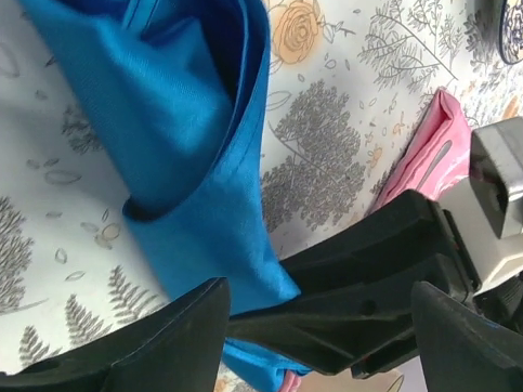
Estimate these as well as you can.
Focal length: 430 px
The cloth near (161, 53) lies roughly 8.9 centimetres from the fingertips.
